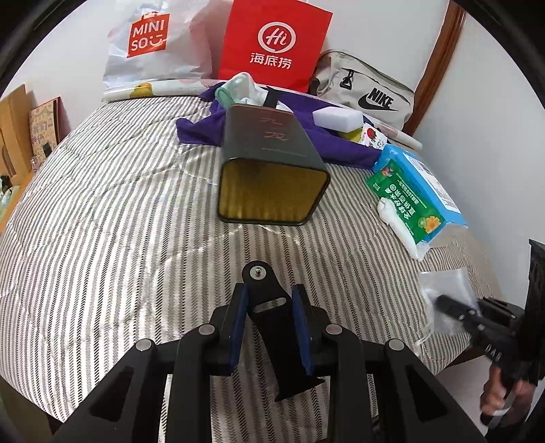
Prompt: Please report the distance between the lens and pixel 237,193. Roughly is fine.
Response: 148 millimetres.

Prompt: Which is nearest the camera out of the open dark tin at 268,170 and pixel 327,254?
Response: The open dark tin at 268,170.

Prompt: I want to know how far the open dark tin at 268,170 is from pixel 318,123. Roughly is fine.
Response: 272 millimetres.

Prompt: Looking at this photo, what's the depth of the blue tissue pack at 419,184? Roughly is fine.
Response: 210 millimetres.

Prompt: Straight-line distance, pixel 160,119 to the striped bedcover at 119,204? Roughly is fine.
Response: 192 millimetres.

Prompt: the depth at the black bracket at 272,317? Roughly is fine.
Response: 117 millimetres.

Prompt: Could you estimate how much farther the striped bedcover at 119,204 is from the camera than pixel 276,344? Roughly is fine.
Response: 45 millimetres.

